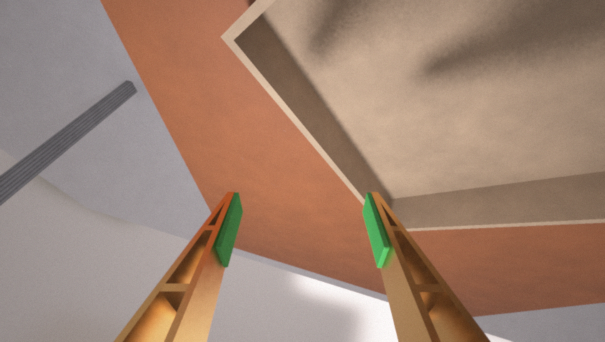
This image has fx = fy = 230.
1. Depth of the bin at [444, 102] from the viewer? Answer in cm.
21.6 centimetres.
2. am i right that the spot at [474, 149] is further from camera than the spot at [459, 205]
No.
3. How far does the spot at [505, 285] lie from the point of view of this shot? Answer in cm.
49.0 centimetres.
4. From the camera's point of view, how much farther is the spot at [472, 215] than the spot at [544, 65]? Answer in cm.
9.9 centimetres.
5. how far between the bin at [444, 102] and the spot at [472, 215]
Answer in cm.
14.7 centimetres.
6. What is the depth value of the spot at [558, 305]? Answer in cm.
49.8 centimetres.
